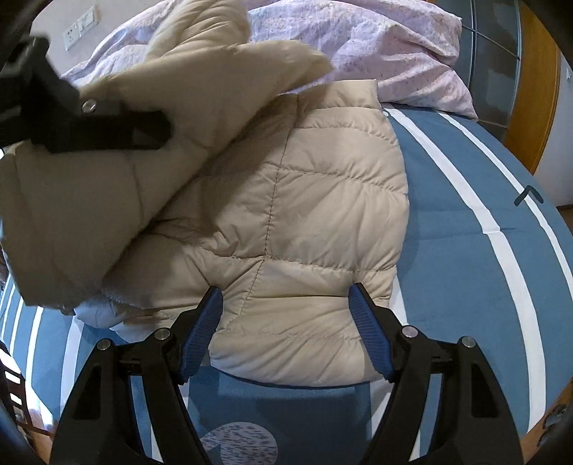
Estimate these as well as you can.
So is the bed sheet at (466, 250) further from the camera than 5.5 centimetres, would you say? (yes/no) yes
Which is nearer in depth, the point at (157, 350) or the cream quilted puffer jacket at (315, 214)? The point at (157, 350), it seems.
What's the depth to the point at (261, 319)? Approximately 9.9 centimetres.
From the camera's point of view, which is nearer: the point at (431, 215) or the point at (212, 368)? The closer one is the point at (212, 368).
Does the camera see the point at (142, 332) from a shorter distance than the point at (446, 132)? (yes/no) yes
